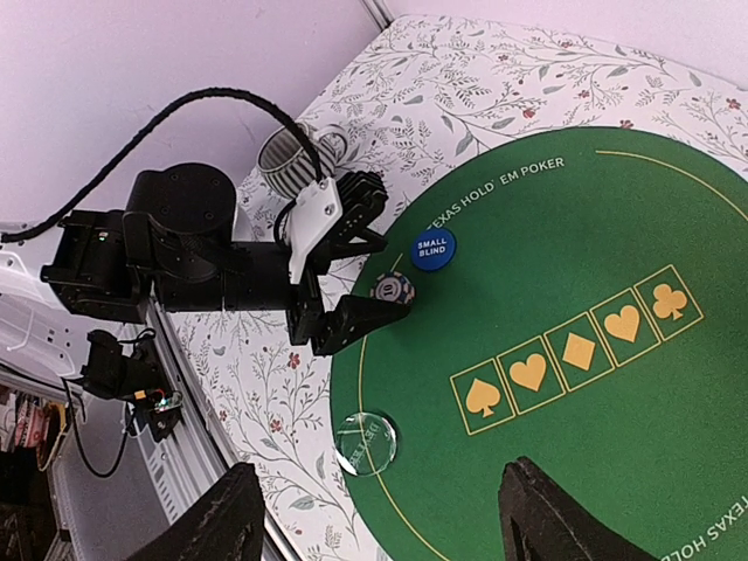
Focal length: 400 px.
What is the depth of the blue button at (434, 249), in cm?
41.8
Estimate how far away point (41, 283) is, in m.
0.218
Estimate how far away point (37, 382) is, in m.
0.587
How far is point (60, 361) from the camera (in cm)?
40.1
